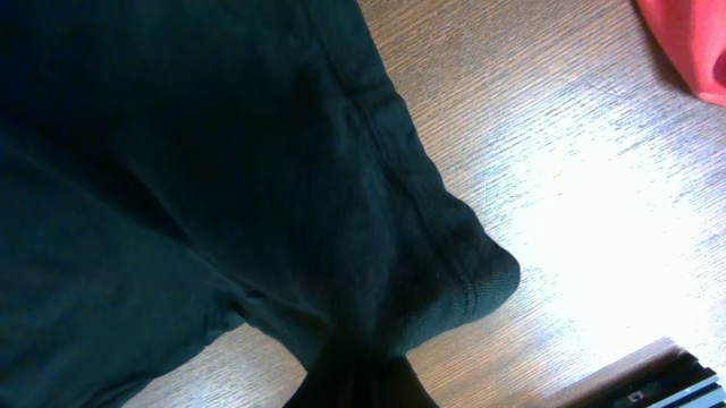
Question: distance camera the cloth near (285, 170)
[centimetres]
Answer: 18.9 cm.

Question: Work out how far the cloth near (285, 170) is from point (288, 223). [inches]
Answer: 1.1 in.

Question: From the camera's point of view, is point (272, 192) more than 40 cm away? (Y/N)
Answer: N.

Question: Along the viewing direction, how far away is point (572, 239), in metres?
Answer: 0.230 m.

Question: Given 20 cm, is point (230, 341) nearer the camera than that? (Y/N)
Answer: N.

